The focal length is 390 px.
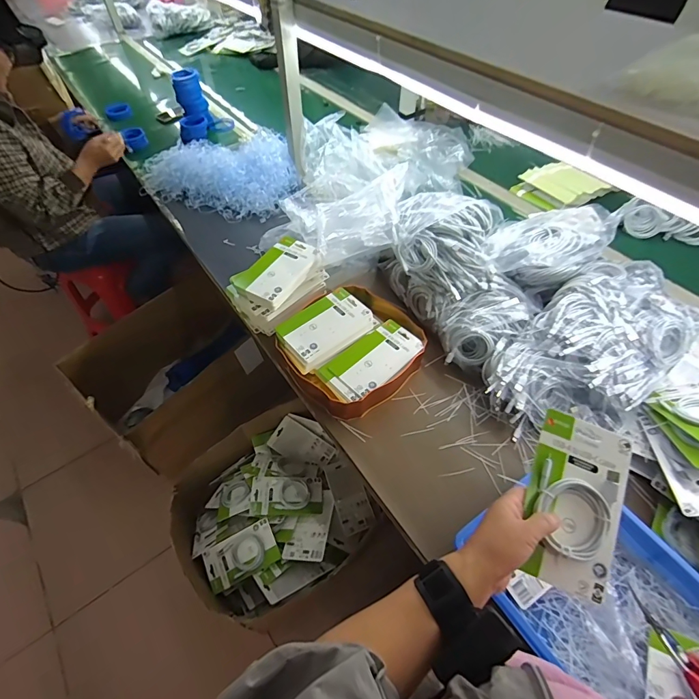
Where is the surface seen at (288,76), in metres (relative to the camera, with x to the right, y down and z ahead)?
(-0.163, -0.729, 1.039)

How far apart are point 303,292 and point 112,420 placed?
104.5cm

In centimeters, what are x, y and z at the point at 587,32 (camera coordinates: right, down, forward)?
(76.7, -102.3, 125.4)

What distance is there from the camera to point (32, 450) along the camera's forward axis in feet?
5.755

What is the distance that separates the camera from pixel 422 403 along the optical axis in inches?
29.83

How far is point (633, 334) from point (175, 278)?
1.518 meters

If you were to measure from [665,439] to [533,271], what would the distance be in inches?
14.37

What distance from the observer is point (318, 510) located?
38.86 inches

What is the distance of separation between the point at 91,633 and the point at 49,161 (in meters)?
1.496

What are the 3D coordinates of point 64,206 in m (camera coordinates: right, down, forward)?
(-0.868, -0.436, 1.185)

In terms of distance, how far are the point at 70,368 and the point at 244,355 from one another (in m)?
0.584

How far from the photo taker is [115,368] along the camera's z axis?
56.83 inches

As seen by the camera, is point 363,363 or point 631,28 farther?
point 631,28

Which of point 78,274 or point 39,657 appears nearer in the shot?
point 39,657

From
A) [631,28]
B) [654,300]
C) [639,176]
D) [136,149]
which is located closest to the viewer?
[639,176]

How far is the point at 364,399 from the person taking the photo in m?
0.718

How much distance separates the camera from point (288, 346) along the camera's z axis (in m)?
0.769

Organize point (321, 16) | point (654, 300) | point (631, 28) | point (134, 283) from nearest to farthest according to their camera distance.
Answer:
point (654, 300)
point (321, 16)
point (631, 28)
point (134, 283)

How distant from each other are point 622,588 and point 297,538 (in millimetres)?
661

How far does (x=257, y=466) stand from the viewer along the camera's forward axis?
3.505 feet

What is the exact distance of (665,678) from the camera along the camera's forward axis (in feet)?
1.567

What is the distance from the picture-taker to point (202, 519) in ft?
3.524

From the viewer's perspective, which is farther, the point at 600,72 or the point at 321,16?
the point at 600,72
